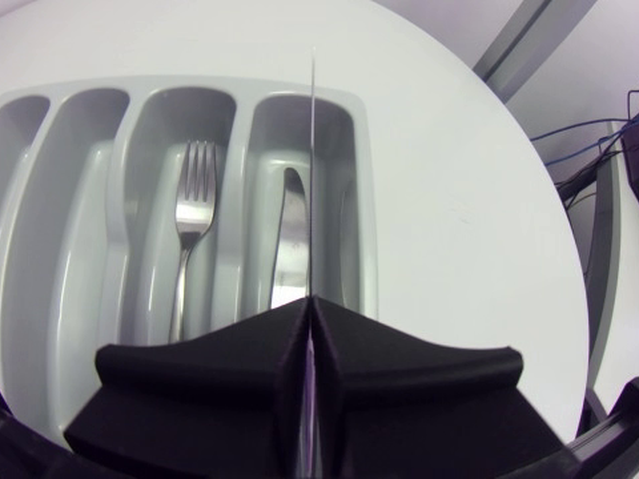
Where along the depth axis is the spot at <429, 27>, counting from the camera?
[a] 0.463 m [b] 0.232 m
=> a
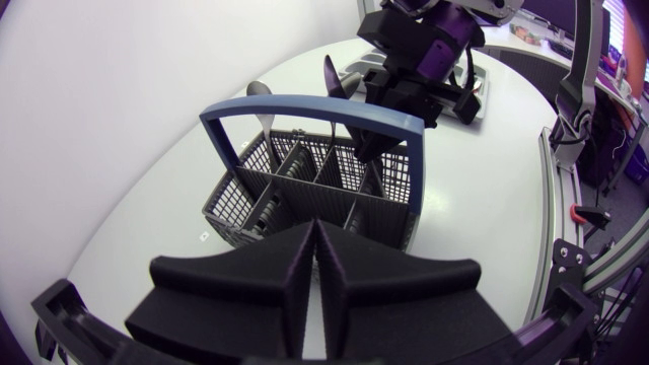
Where along the depth axis is the basket at <293, 198>, counting from the camera?
[a] 0.059 m [b] 0.269 m [c] 0.126 m [d] 0.028 m
=> b
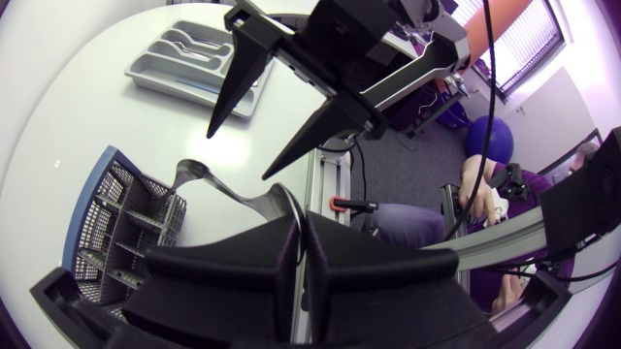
Where along the depth axis is the basket at <126, 223>, counting from the camera?
[a] 0.136 m [b] 0.243 m
=> b
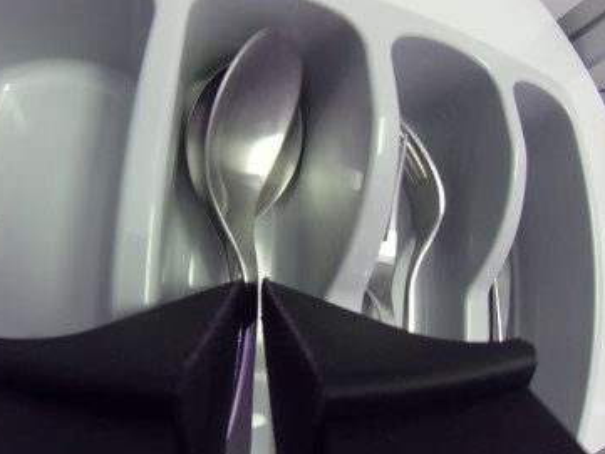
Where along the depth axis is the spot at <446, 185>, counting from the camera?
[a] 0.163 m [b] 0.094 m
=> a
